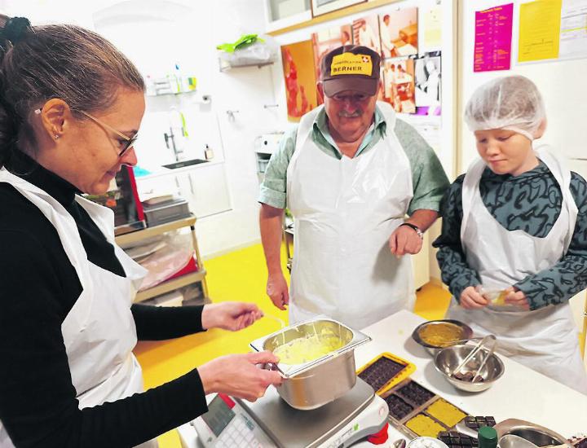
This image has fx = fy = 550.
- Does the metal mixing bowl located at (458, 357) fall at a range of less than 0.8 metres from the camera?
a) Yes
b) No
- b
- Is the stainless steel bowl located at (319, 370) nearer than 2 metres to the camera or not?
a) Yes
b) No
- a
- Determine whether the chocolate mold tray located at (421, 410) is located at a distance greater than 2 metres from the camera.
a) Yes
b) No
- b
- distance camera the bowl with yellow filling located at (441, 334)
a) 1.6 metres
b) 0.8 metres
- a
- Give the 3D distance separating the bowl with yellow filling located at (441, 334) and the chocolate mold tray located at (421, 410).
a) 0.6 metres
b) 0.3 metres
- b
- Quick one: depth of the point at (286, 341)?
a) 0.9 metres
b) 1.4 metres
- b
